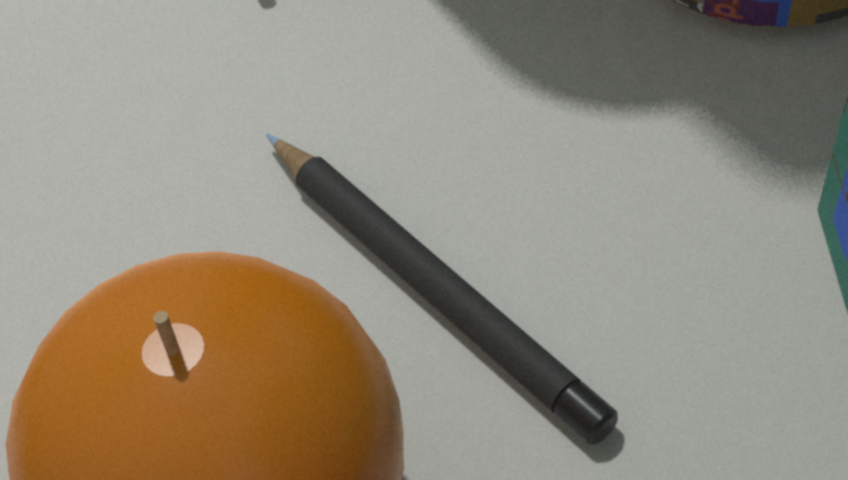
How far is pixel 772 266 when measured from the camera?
33.1 centimetres

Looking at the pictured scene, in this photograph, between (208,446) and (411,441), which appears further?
(411,441)

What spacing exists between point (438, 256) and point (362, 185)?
30 mm

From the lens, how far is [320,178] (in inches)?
13.52

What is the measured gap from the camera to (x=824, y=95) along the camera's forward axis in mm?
362

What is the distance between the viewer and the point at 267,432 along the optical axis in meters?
0.238

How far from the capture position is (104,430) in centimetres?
23.8

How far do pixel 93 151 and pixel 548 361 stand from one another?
0.137m

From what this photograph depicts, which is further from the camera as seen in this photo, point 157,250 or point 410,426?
point 157,250

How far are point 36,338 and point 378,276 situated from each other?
0.082 meters

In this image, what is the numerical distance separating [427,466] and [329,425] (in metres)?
0.065

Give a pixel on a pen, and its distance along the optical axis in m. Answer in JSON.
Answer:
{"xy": [452, 296], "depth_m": 0.320}

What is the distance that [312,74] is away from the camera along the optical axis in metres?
0.378

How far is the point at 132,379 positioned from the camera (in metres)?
0.241

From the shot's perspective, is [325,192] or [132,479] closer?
[132,479]

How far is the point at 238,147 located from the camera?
1.193 ft

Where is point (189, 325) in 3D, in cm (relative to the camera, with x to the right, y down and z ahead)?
(-4.1, 1.5, 24.6)

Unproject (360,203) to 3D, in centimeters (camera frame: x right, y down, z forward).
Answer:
(-1.5, -0.9, 33.8)
